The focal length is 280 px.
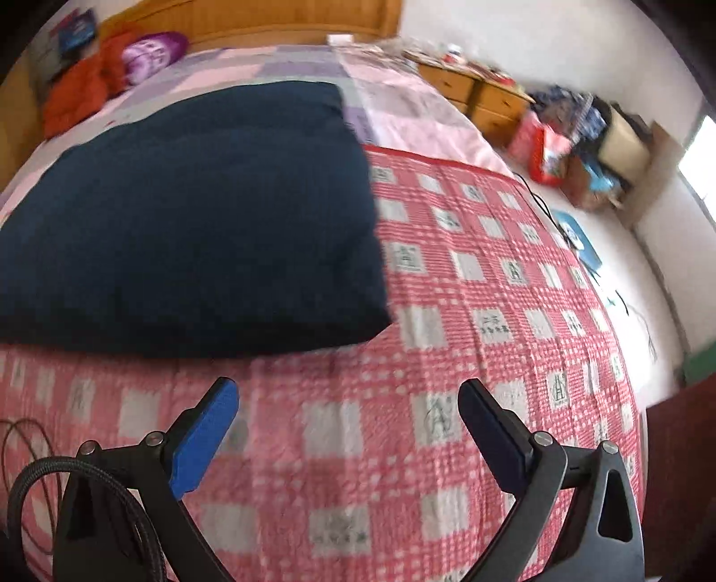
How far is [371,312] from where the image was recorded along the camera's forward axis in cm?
16.4

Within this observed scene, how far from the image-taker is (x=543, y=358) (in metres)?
0.256

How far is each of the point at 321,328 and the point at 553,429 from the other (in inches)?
10.43

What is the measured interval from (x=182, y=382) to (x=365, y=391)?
15.3 centimetres

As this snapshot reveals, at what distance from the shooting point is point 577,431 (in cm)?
21.7

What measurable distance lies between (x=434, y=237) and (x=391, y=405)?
207 millimetres

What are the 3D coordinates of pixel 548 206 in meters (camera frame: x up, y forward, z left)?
(0.641, 1.421, -1.285)

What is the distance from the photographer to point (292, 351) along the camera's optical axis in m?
0.181

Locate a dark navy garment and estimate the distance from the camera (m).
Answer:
(192, 214), 0.160 m

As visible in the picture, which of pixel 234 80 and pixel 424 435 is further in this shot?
pixel 234 80

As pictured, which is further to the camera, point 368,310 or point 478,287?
point 478,287

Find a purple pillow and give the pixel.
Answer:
[152,51]

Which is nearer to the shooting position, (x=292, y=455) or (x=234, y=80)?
(x=292, y=455)

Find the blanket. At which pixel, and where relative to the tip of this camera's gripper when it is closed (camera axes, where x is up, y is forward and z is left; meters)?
(483, 323), offset (0.016, 0.136, -0.132)

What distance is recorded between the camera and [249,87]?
0.785 feet

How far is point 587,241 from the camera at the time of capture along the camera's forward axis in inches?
26.42

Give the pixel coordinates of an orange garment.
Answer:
[80, 94]

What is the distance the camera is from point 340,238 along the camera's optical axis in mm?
168

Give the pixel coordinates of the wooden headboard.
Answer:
(269, 22)

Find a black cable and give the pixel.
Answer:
(31,446)

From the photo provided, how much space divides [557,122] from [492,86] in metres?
0.797

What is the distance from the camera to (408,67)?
0.959 metres

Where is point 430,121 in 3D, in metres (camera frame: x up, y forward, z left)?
(0.446, 0.560, -0.187)
